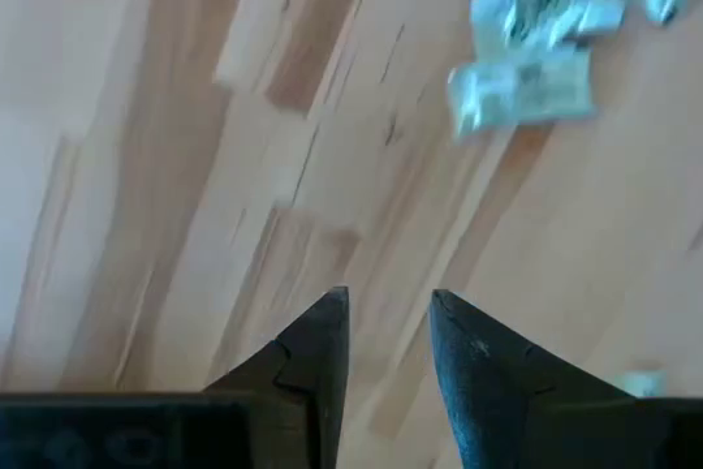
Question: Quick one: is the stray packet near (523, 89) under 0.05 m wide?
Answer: yes

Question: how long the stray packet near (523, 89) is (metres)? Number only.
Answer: 0.061

